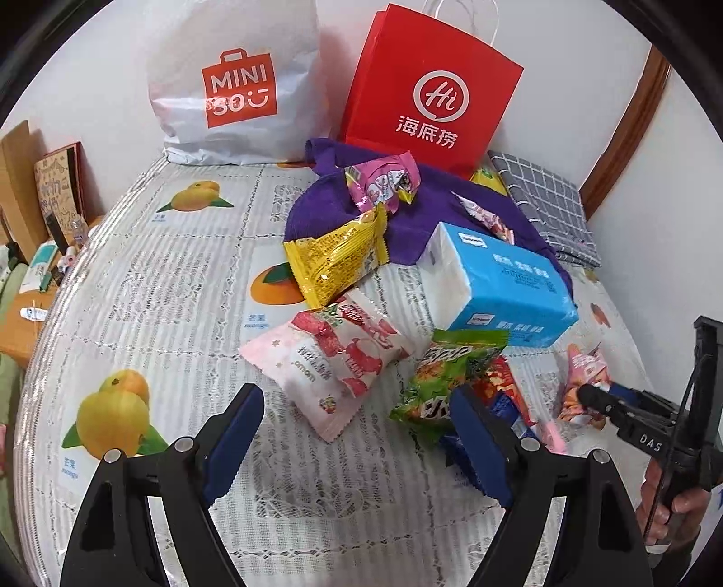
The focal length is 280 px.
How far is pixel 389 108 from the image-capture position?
308 millimetres

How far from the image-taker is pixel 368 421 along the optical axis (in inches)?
6.30

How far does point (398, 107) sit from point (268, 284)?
313mm

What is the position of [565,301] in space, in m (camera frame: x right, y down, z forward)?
(0.202, -0.011, 0.212)

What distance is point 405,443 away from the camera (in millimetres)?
155

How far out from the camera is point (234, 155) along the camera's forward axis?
12.13 inches

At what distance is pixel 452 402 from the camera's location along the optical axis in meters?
0.109

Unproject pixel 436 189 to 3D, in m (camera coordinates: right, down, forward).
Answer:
(0.128, -0.195, 0.394)

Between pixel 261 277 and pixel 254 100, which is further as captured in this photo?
pixel 254 100

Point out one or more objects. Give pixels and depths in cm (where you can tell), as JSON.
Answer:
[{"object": "pink-and-white snack bag", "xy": [335, 361], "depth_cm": 15.7}, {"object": "green snack bag", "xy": [448, 375], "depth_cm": 15.0}, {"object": "purple cloth", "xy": [407, 212], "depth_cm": 32.4}, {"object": "white Miniso bag", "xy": [235, 86]}, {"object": "blue tissue pack", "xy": [497, 285], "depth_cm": 18.8}, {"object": "red paper bag", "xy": [429, 90], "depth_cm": 28.3}]

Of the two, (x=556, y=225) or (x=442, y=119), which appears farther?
(x=556, y=225)

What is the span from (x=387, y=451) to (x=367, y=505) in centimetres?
3.5

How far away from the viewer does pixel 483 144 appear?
1.161ft

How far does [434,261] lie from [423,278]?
2.4cm

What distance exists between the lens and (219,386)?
14.9 cm

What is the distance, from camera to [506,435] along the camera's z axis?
0.239ft

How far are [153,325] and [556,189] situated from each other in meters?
0.759

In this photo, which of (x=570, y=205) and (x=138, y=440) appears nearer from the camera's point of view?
(x=138, y=440)
